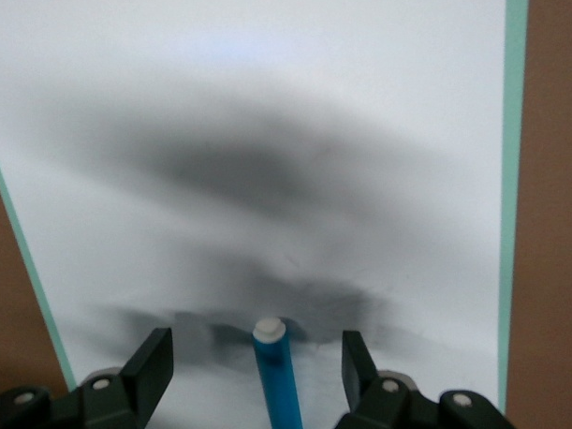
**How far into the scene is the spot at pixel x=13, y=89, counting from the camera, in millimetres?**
142 millimetres

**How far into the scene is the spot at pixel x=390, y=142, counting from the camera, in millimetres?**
153 millimetres

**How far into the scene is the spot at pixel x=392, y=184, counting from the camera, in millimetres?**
158 millimetres

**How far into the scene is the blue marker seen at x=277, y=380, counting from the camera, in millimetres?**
167 millimetres

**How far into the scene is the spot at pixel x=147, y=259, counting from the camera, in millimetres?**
163 millimetres

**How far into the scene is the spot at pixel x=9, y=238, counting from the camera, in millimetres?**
159 millimetres

